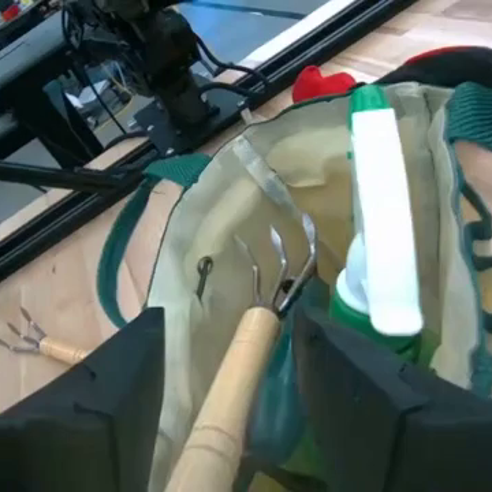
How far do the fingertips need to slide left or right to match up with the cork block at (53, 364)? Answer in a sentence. I can't see the cork block here.
